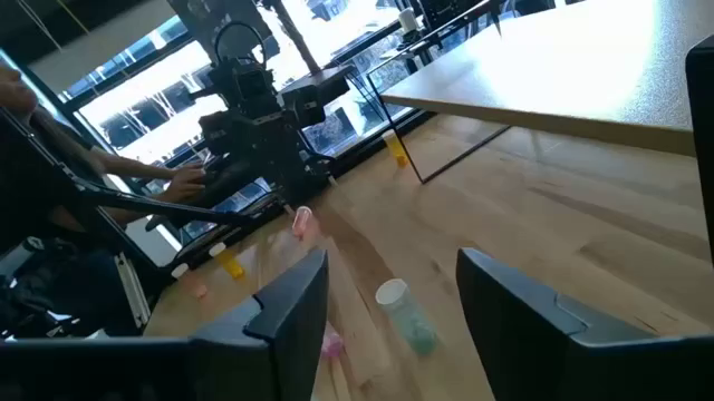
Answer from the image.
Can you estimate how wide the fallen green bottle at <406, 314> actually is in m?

around 0.026 metres

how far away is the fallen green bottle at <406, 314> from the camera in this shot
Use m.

around 0.285 metres

